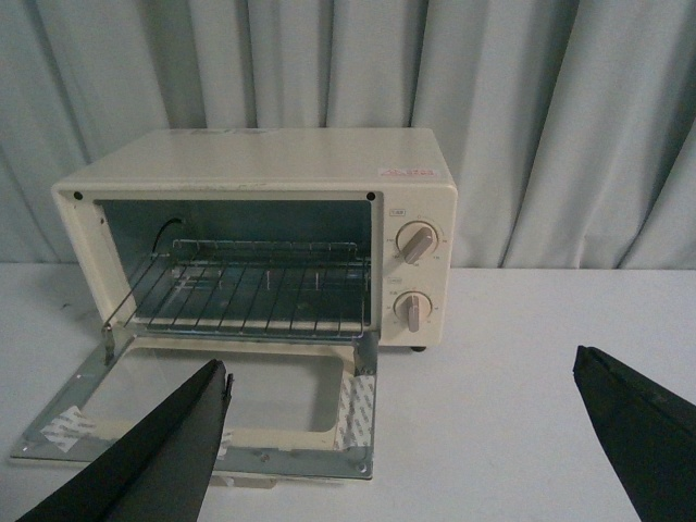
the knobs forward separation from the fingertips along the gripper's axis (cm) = 25.7
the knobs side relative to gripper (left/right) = right
